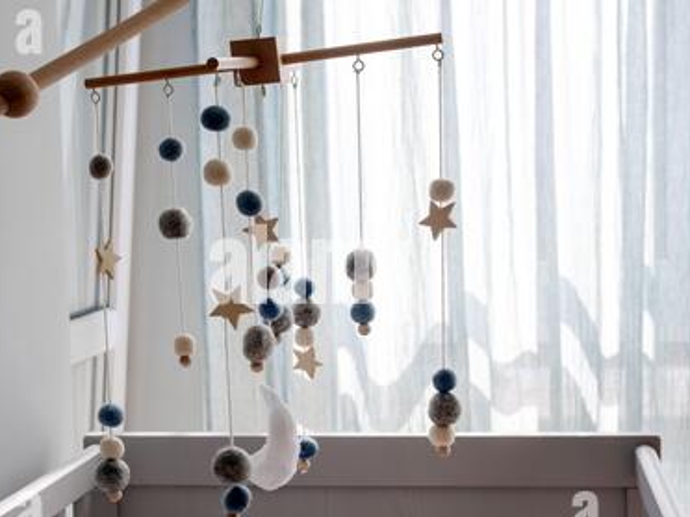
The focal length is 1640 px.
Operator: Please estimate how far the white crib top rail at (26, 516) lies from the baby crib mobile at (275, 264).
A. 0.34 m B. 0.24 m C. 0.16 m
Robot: A
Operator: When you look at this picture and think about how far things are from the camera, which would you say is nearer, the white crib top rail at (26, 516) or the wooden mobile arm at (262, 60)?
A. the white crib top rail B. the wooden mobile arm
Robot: B
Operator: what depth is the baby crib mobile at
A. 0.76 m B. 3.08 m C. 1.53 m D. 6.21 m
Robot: C
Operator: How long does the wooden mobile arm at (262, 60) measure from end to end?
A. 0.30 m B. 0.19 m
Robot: A
